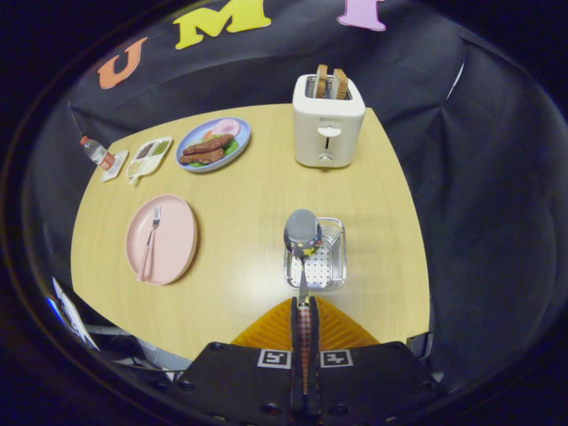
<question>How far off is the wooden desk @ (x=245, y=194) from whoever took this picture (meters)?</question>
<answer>0.39 m</answer>
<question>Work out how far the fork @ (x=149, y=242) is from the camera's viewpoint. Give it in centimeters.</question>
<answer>35 cm</answer>
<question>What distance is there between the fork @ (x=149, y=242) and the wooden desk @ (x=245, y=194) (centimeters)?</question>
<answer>26 cm</answer>
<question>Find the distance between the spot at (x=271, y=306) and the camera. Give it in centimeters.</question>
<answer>28 cm</answer>
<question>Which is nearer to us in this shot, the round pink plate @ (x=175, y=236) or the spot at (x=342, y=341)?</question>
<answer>the spot at (x=342, y=341)</answer>
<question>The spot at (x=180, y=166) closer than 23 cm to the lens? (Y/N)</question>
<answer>N</answer>
